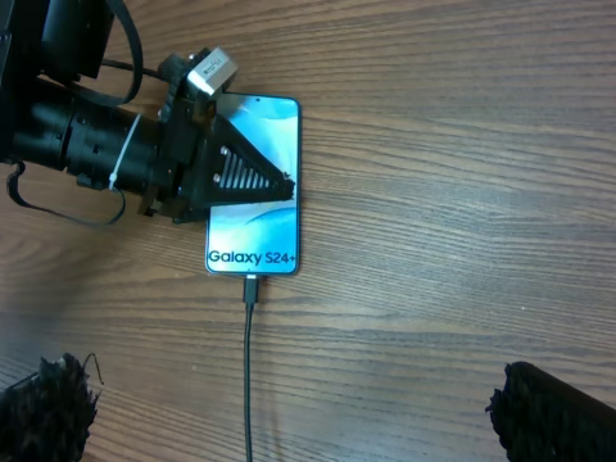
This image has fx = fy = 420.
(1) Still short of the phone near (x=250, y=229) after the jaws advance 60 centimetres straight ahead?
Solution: no
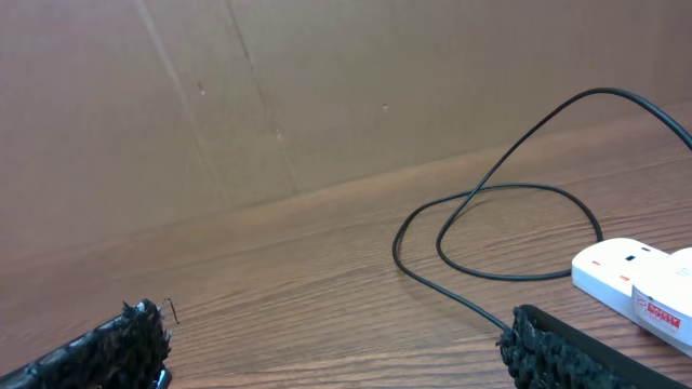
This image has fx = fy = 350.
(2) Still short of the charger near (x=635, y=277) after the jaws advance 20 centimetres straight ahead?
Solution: no
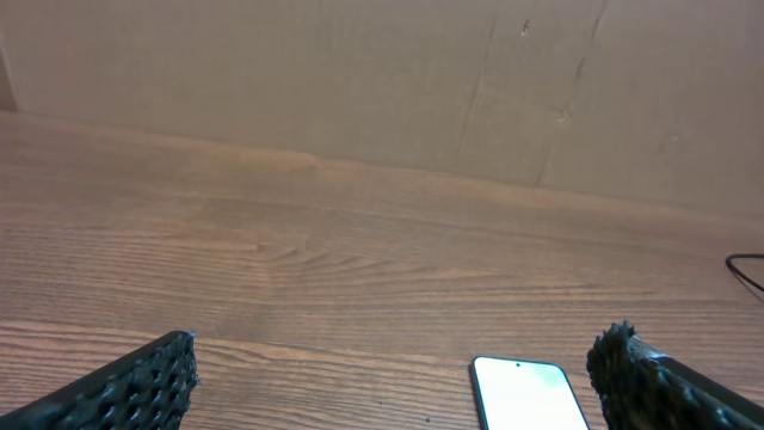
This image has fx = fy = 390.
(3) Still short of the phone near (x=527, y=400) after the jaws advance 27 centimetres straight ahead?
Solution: no
